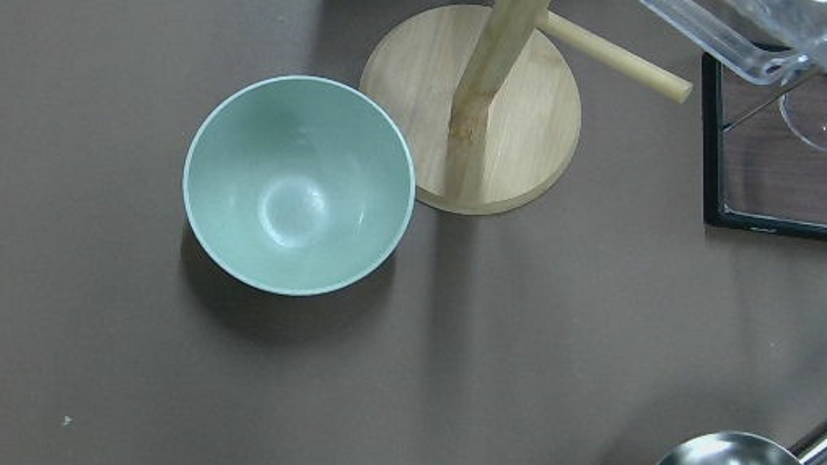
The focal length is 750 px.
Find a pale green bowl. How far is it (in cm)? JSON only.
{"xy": [298, 166], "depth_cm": 48.6}
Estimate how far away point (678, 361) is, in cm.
46.8
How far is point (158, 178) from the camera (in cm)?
49.4
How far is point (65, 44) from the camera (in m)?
0.521
